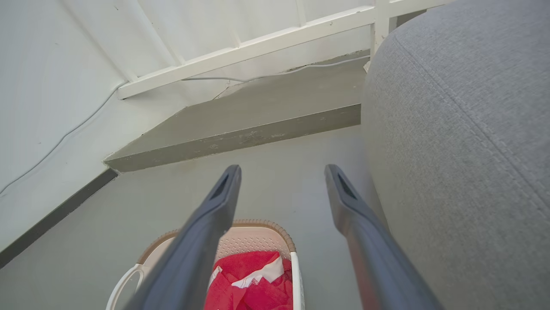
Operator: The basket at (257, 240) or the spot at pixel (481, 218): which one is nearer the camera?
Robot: the spot at pixel (481, 218)
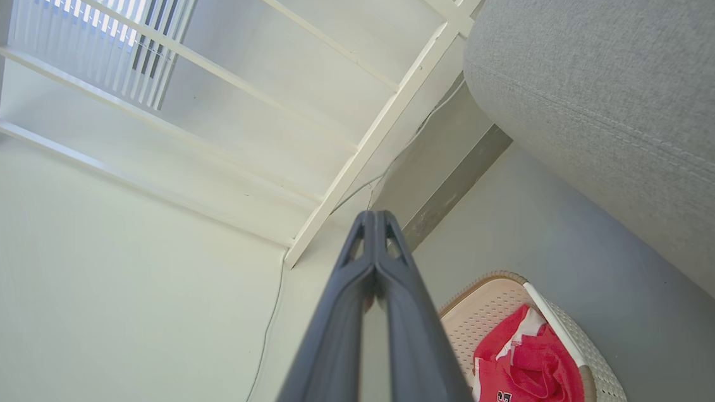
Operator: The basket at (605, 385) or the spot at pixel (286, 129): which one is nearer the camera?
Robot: the basket at (605, 385)
